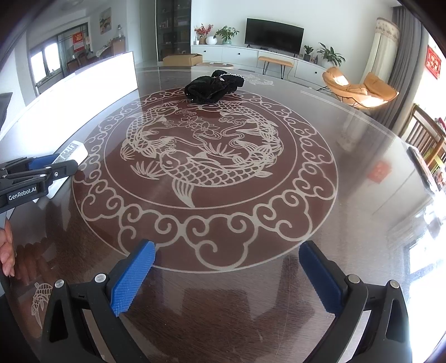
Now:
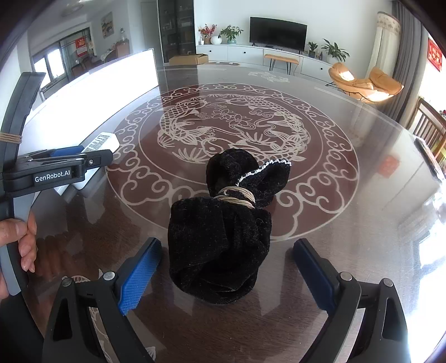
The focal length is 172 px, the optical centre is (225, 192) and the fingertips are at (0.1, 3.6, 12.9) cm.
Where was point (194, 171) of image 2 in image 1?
[147, 188]
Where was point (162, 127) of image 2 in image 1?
[128, 136]
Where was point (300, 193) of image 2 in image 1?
[256, 216]
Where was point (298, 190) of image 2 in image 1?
[255, 212]
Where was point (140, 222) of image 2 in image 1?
[94, 239]
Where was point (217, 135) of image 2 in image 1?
[178, 147]
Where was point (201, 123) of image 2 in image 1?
[165, 132]
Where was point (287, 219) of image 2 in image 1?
[236, 247]
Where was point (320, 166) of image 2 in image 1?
[288, 183]
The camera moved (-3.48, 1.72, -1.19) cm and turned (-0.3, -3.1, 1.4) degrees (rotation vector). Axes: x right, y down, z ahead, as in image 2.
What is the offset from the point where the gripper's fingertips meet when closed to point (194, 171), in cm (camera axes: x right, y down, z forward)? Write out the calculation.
Same point in image 1: (147, 188)
Lens distortion: too large to triangulate
Depth ~ 16.2 cm
Right of the camera = (x - centre x) * depth / focal length = (194 - 225) * 16.2 / 172 = -2.9 cm
Down from the camera = (y - centre y) * depth / focal length = (171 - 192) * 16.2 / 172 = -2.0 cm
Offset = (right, down, depth) - fingertips = (-2.9, -2.0, 16.2) - (0.1, 3.6, 12.9) = (-3.0, -5.6, 3.3) cm
If I closed now, would that point be between the fingertips? no
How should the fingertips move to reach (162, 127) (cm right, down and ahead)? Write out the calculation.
Same point in image 1: (128, 136)
Lens distortion: too large to triangulate
Depth ~ 21.4 cm
Right of the camera ~ -8.7 cm
Down from the camera ~ -9.0 cm
Offset = (right, down, depth) - fingertips = (-8.7, -9.0, 21.4) - (0.1, 3.6, 12.9) = (-8.8, -12.6, 8.5) cm
If I closed now, would that point be between the fingertips? no
